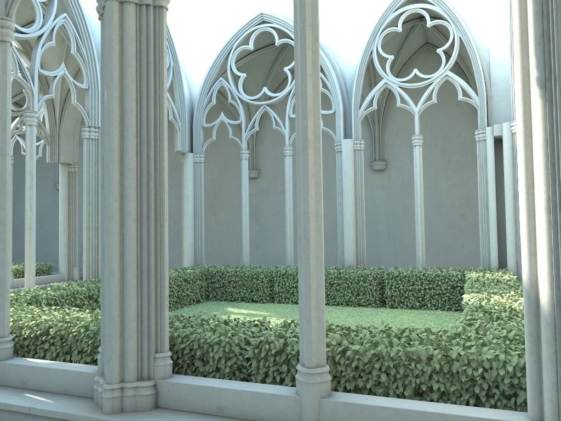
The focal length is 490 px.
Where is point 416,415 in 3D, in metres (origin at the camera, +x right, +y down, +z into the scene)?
(0.93, 1.40, 3.33)

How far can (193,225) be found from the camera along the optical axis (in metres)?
13.7

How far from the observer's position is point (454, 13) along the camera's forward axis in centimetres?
1134

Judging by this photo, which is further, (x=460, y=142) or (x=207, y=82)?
(x=460, y=142)

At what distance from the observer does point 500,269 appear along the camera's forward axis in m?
10.0

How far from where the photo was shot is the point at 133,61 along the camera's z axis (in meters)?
4.19

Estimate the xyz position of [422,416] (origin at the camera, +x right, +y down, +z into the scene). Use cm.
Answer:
(97, 141, 331)

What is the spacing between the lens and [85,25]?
32.7ft

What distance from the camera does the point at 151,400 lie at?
13.3 feet

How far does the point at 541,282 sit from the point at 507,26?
10.6 metres

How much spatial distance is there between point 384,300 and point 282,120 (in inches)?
336

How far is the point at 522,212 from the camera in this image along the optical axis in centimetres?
318

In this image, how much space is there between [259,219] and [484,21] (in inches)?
375

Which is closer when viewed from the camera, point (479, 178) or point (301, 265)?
point (301, 265)

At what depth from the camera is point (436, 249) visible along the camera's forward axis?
1541 centimetres

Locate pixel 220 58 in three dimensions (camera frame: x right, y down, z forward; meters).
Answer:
(-1.69, -4.26, 13.67)

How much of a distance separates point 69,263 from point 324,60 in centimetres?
999

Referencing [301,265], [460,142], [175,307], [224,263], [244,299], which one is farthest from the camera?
[224,263]

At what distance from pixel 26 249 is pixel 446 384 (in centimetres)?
769

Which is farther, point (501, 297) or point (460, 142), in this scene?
point (460, 142)

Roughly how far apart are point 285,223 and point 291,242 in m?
4.57

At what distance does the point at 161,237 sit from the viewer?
13.8ft

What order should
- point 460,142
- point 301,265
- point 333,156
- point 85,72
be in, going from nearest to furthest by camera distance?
point 301,265, point 85,72, point 460,142, point 333,156
